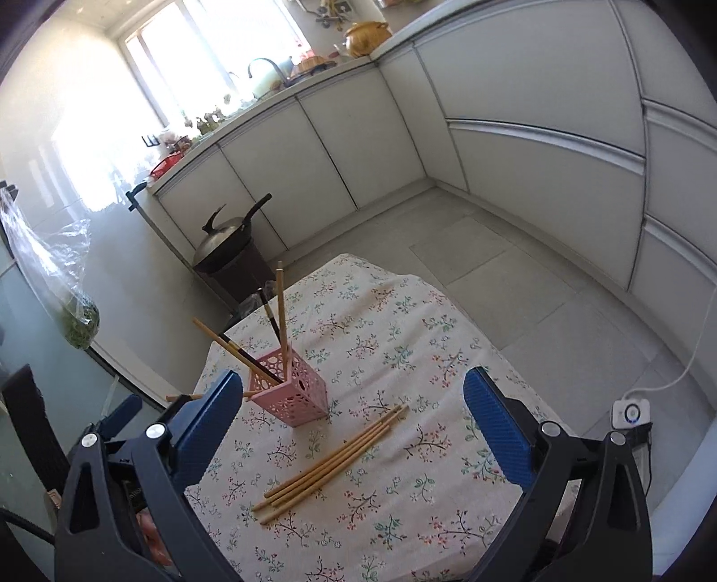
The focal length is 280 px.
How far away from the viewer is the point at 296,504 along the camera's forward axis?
0.945 feet

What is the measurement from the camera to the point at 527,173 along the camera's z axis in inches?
23.41

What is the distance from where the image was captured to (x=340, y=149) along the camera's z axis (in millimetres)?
1142

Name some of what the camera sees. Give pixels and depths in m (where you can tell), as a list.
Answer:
- floral tablecloth (403, 322): 0.444 m
- power strip (630, 412)
- dark bin (233, 250): 1.011 m
- pink lattice holder (289, 388): 0.327 m

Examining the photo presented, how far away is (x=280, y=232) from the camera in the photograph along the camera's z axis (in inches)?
51.36

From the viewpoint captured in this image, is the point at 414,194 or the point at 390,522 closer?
the point at 390,522

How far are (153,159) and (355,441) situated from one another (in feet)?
5.45

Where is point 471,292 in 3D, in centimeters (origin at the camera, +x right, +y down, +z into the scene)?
(34.6, -1.3, 76.7)

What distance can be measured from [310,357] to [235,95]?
1735mm

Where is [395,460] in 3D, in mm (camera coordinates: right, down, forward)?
(49, 198, 290)

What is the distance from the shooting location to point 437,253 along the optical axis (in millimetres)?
971

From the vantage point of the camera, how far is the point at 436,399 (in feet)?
1.06

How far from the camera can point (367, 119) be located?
108.1 cm

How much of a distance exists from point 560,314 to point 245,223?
1078mm

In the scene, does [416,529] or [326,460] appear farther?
[326,460]

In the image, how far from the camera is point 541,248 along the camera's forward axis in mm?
741

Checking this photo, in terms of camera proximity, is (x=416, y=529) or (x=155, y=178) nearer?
(x=416, y=529)

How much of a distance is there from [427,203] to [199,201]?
3.615 feet
